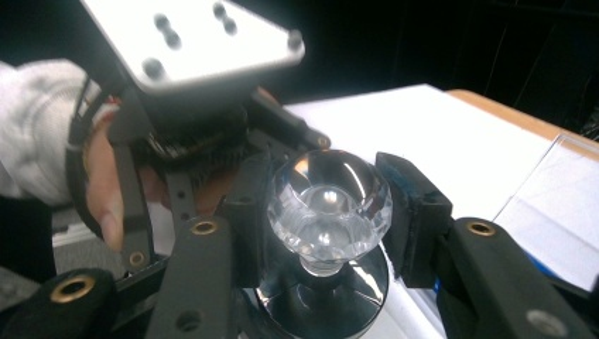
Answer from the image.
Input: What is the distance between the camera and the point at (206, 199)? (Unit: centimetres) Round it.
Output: Around 18 centimetres
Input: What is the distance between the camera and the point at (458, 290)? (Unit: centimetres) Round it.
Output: Around 7 centimetres
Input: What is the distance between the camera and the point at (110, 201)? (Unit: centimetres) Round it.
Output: Around 16 centimetres
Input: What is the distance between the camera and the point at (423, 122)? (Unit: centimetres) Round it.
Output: Around 44 centimetres
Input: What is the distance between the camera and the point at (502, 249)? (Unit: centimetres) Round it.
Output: Around 6 centimetres
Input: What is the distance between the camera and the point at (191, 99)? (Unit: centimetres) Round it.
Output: Around 12 centimetres
